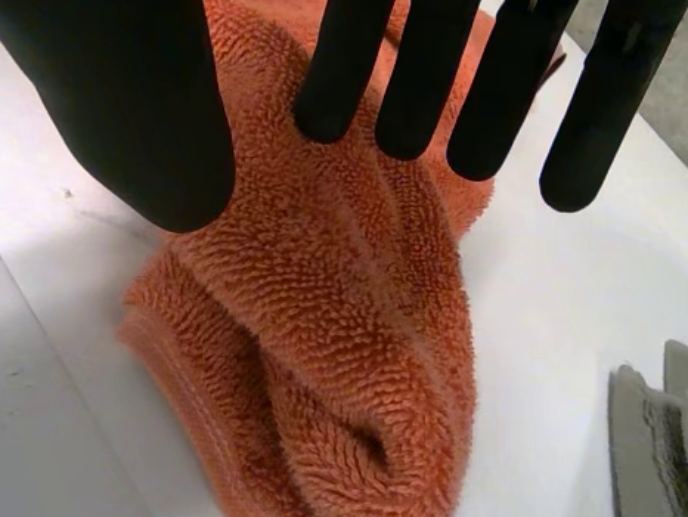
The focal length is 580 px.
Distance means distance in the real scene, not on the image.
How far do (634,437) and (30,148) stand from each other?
0.754 ft

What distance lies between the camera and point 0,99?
164 millimetres

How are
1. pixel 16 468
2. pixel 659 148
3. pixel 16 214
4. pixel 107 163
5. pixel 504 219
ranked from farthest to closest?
1. pixel 659 148
2. pixel 504 219
3. pixel 16 214
4. pixel 16 468
5. pixel 107 163

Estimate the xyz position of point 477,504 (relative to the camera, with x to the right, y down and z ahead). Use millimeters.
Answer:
(40, 73, 176)

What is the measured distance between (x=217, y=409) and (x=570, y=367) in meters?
0.161

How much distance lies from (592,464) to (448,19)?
6.58 inches

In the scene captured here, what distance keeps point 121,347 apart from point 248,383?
3.4 centimetres

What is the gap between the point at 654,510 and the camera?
0.199 metres

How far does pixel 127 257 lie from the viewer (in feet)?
0.516

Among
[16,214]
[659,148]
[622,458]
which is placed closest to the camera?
[16,214]

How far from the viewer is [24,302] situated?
0.451 ft

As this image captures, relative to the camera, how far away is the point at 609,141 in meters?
0.124

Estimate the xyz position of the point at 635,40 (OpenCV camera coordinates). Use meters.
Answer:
(0.060, -0.045, 0.114)

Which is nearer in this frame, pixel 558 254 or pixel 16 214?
pixel 16 214

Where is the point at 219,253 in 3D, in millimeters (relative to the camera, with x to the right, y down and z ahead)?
(-25, -1, 121)

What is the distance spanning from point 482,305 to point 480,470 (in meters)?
0.068

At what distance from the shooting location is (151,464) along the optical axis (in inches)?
5.24

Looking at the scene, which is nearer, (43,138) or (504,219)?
(43,138)

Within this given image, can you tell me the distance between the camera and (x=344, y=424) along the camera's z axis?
123 millimetres

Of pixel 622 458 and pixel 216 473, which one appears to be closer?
pixel 216 473

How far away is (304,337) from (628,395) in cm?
17.7

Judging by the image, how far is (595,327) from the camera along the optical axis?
0.264 m

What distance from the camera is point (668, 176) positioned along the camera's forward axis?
0.470m
